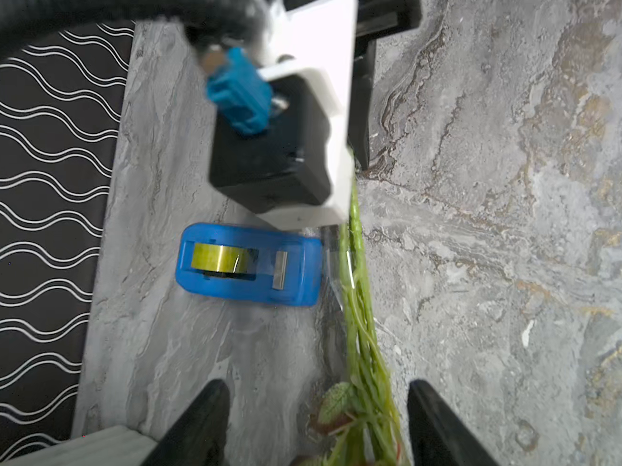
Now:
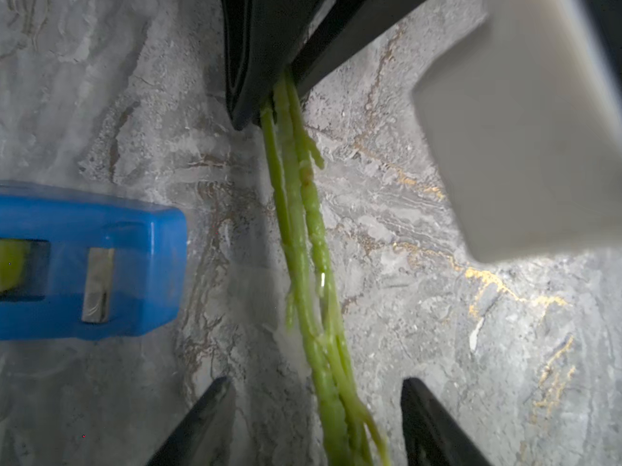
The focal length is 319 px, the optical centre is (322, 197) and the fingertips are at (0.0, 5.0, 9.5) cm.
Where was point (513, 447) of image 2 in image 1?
[571, 436]
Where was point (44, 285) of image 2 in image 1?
[256, 271]
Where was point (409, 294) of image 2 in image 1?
[469, 298]
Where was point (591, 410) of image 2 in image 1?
out of view
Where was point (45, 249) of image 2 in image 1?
[256, 253]
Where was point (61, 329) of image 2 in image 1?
[262, 293]
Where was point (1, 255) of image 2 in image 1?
[240, 254]
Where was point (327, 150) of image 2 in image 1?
[406, 198]
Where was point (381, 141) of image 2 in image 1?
[443, 190]
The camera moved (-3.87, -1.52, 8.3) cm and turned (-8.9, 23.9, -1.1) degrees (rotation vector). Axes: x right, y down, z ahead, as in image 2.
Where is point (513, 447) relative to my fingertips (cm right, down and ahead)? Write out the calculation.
Same point in image 1: (571, 436)
Lens distortion: small
Without the rotation = (571, 436) rotated by (8.9, -23.9, 1.1) degrees = (388, 335)
Parallax in x = 388 - 513 = -125 px
Pixels from centre = 388 - 322 = 66 px
Depth = (focal length · move right - pixels from centre · move ahead) / parallax = (319 · (-3.87) - 66 · 8.3) / (-125) = (-1234.53 - 547.8) / (-125) = -1782.33 / (-125) = 14.3 cm
Right of the camera ≈ 8.6 cm
Down from the camera ≈ 10.5 cm
From the fingertips = (right, down, depth) - fingertips = (8.6, 10.5, 14.3) - (0.0, 5.0, 9.5) = (8.6, 5.5, 4.8) cm
Between the fingers? no
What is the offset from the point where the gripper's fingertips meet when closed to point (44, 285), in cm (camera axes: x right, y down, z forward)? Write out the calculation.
Same point in image 1: (256, 271)
Lens distortion: small, but non-square pixels can throw off triangulation
Depth ≈ 11.7 cm
Right of the camera ≈ -10.2 cm
Down from the camera ≈ 3.0 cm
From the fingertips = (right, down, depth) - fingertips = (-10.2, 3.0, 11.7) - (0.0, 5.0, 9.5) = (-10.2, -2.0, 2.2) cm
Between the fingers? no
